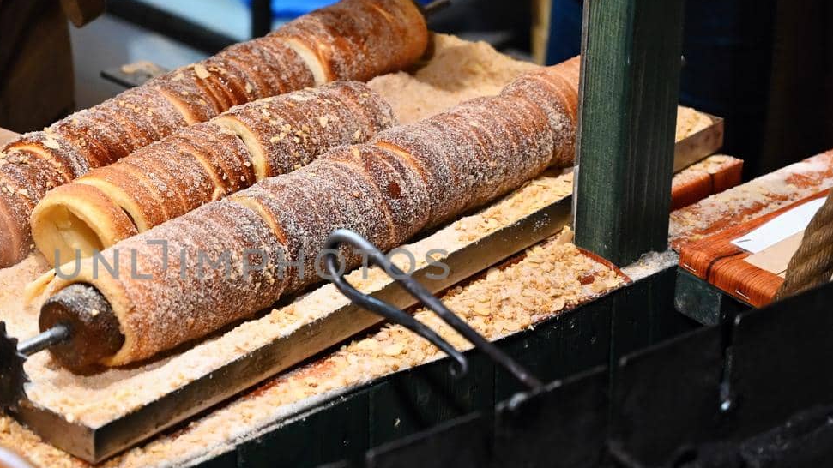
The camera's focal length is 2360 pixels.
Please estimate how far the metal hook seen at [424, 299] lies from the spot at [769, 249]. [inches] Approx. 14.7 in
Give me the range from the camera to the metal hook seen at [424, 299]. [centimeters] Approx. 122.6 cm
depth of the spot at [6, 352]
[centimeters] Approx. 135.1 cm
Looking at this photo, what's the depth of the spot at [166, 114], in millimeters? Approx. 1600 mm
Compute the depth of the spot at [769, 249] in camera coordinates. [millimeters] Approx. 1507 mm
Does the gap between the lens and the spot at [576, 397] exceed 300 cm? No
